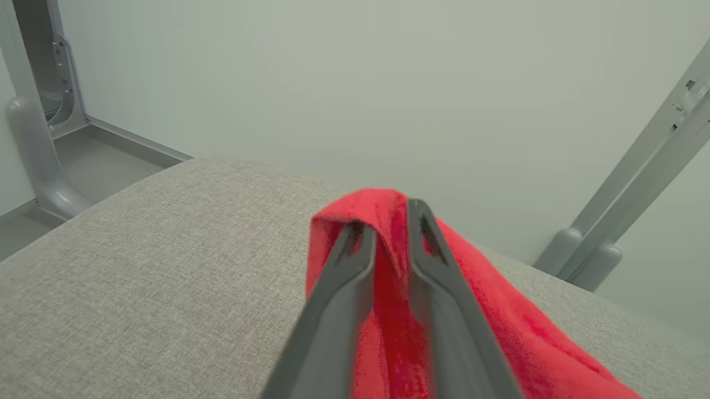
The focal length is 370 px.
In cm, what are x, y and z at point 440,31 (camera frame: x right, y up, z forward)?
(11.7, 22.9, 48.8)

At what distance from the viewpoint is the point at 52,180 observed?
23.17 inches

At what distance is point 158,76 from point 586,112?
729 millimetres

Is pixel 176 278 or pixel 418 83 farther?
pixel 418 83

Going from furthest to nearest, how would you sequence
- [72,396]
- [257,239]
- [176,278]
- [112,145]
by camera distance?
[112,145] > [257,239] > [176,278] > [72,396]

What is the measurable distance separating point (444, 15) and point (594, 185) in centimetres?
33.2

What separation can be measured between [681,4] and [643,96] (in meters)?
0.11

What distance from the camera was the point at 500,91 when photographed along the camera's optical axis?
502 mm

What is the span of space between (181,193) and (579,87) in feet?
1.59

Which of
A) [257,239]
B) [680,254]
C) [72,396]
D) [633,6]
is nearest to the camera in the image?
[72,396]

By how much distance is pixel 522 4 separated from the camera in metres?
0.44

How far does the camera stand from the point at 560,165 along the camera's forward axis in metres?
0.53

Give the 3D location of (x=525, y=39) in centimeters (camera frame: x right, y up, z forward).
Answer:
(22.0, 20.8, 45.6)

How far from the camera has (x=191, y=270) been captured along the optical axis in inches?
9.32

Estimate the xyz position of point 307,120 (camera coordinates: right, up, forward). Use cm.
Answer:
(-8.1, 13.7, 64.5)

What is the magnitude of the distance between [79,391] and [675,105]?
630mm

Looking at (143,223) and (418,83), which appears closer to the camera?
(143,223)

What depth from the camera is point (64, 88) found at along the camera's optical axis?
0.79 meters

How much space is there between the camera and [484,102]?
0.52 meters

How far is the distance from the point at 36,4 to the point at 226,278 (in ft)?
2.58

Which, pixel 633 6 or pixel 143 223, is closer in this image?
pixel 143 223

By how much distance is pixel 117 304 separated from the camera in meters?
0.21

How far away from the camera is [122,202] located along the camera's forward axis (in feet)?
0.94
